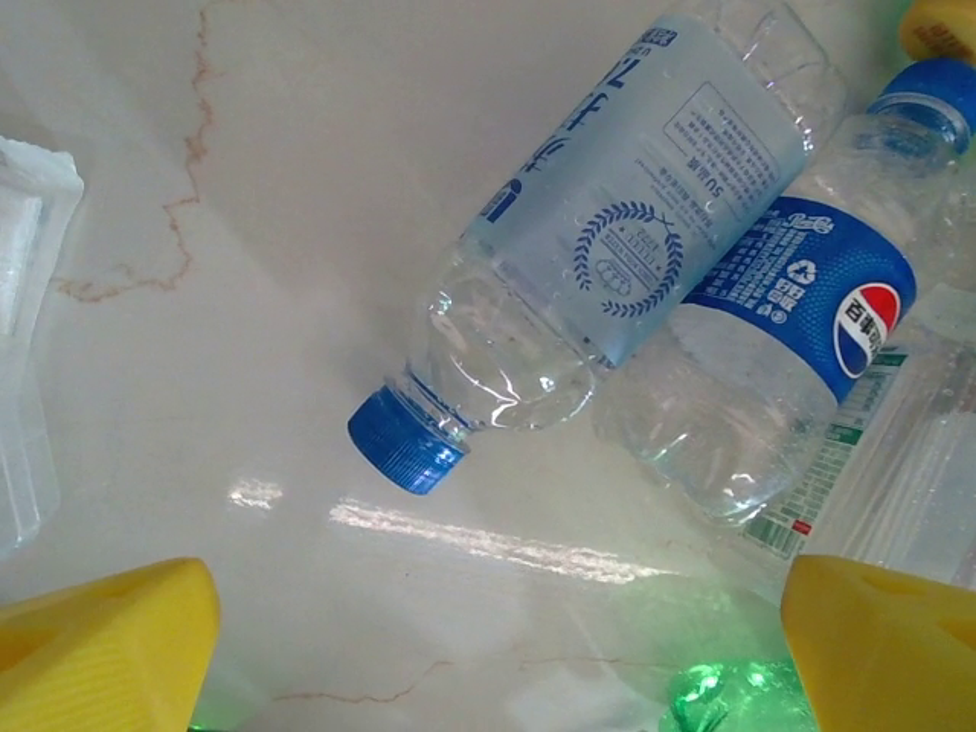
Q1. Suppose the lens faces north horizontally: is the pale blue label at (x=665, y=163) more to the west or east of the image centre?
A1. East

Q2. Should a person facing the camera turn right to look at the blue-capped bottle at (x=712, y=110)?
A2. No

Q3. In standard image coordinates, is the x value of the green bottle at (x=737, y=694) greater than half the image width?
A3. Yes

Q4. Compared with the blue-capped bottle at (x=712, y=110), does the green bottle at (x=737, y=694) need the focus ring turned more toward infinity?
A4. Yes

